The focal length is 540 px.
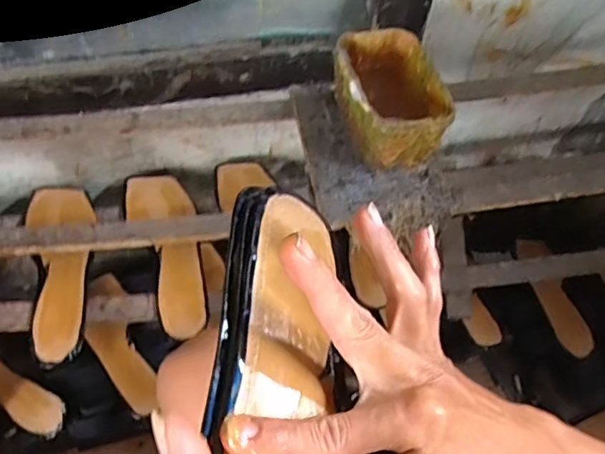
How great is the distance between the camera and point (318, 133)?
1.969 feet

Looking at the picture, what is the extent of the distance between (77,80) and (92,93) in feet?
0.071

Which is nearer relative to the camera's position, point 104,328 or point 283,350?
point 283,350

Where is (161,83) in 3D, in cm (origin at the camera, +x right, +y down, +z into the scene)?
(-17.5, -17.7, 67.3)

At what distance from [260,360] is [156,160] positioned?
574 millimetres

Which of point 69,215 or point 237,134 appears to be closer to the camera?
point 69,215

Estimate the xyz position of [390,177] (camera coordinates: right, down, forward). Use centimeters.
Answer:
(9.2, -5.2, 56.4)

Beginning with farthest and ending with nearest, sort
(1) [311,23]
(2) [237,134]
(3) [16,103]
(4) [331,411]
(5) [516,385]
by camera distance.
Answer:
1. (5) [516,385]
2. (2) [237,134]
3. (1) [311,23]
4. (3) [16,103]
5. (4) [331,411]

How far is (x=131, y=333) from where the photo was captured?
2.742ft

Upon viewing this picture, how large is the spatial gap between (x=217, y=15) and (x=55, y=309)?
403mm

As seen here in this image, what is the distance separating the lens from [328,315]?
9.32 inches

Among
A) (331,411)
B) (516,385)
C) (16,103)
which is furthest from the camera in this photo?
(516,385)

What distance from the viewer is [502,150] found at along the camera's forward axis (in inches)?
39.35

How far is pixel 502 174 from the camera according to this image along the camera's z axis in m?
0.831

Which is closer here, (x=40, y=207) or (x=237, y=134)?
(x=40, y=207)

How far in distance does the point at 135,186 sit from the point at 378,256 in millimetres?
559

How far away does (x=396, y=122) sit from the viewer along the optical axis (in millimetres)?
512

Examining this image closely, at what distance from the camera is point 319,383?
0.267 metres

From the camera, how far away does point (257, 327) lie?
262 mm

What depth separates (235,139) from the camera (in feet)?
2.598

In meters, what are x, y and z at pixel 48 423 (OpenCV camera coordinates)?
(-0.361, 0.279, 0.774)

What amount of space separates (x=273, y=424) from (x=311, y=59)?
1.845ft

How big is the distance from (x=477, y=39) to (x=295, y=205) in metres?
0.550
